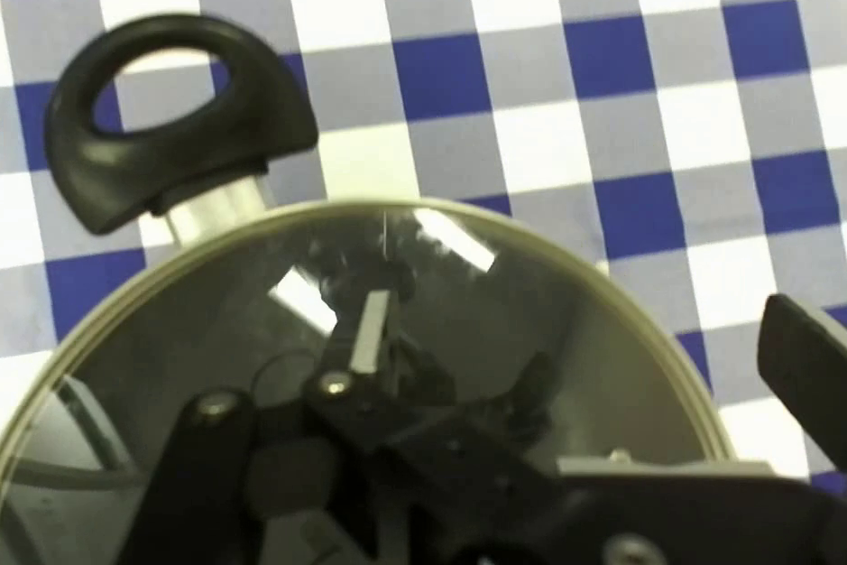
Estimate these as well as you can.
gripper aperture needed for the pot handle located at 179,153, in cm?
From the image, the width of the pot handle located at 179,153 is estimated at 5.8 cm.
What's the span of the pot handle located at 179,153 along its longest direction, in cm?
The object referred to as the pot handle located at 179,153 is roughly 8.2 cm long.
